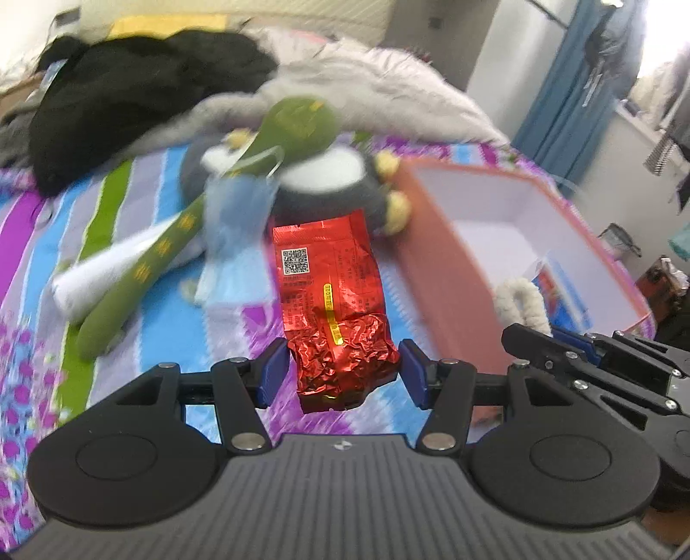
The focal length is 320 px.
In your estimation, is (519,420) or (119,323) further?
(119,323)

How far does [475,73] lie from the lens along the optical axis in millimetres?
1576

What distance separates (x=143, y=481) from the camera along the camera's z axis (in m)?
0.041

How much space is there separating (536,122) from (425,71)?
1.391 meters

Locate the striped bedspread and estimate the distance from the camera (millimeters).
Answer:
[129, 206], 395 millimeters

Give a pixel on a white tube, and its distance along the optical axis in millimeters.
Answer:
[87,280], 267 millimeters

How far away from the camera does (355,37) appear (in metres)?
1.562

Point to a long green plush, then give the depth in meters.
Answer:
(172,242), 0.308 meters

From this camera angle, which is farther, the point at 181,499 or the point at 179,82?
the point at 179,82

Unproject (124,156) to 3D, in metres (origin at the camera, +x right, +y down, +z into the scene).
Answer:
(-0.391, -0.203, 0.449)

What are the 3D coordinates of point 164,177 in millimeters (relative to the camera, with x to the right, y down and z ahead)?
(-293, -152, 452)

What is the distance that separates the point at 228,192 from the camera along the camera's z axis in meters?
0.335

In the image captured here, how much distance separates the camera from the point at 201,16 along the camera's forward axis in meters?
1.131

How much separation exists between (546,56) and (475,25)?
2.103 feet

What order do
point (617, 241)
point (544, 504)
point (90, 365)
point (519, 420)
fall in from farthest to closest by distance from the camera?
point (617, 241), point (90, 365), point (519, 420), point (544, 504)

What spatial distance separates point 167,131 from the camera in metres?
0.479

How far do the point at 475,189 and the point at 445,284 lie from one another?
0.246 m

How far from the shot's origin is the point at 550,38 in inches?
56.21

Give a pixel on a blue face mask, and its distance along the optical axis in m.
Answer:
(236,242), 0.379 m

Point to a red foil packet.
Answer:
(332, 302)

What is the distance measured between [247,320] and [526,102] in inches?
97.44

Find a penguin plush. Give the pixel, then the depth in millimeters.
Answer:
(337, 184), 385 millimeters

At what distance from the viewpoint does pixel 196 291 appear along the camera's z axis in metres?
0.343
